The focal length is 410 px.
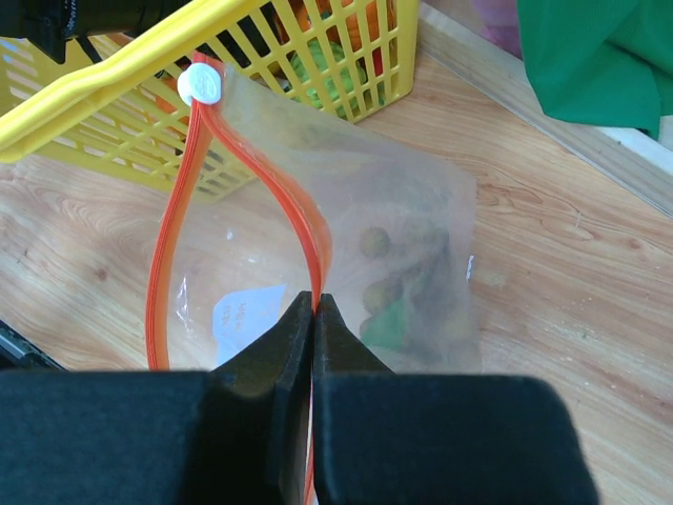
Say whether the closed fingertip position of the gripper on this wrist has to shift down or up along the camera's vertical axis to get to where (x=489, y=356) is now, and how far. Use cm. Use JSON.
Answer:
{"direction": "down", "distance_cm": 7.4}

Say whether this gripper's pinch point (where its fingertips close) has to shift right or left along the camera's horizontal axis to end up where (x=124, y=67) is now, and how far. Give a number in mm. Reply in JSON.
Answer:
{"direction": "left", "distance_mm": 102}

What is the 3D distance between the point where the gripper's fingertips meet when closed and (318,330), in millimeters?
43

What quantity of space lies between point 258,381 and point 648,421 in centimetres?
37.5

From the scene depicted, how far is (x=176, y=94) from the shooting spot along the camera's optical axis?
0.868ft

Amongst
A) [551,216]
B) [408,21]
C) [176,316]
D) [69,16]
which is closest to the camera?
[69,16]

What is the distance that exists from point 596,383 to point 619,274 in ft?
0.31

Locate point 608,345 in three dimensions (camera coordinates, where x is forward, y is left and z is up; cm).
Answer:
(33.6, -22.8, -7.9)

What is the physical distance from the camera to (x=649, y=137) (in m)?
0.31

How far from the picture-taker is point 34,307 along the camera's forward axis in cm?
50.6

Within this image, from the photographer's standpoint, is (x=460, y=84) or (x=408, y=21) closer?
(x=408, y=21)

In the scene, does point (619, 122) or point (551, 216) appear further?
point (551, 216)

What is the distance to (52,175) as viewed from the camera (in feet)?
1.78

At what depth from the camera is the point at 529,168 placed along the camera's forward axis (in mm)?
381

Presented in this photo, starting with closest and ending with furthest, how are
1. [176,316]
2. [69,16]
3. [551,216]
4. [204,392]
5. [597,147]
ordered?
[204,392]
[69,16]
[597,147]
[551,216]
[176,316]

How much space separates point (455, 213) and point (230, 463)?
1.210 ft

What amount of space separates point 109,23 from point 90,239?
322 millimetres

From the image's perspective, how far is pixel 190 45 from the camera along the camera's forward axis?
21.4 cm

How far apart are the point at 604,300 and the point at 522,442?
381mm

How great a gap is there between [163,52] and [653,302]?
400 millimetres

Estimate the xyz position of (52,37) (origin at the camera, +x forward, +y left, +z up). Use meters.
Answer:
(0.242, 0.168, 0.127)

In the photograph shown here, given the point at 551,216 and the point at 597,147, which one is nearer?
the point at 597,147

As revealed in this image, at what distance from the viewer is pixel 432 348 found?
1.137ft

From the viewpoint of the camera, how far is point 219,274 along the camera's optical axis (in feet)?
1.46

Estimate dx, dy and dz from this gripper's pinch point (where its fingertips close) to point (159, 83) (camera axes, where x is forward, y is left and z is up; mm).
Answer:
(95, 98, 119)

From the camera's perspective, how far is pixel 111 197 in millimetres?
508

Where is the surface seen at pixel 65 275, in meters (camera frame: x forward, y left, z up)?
(0.503, 0.332, -0.031)
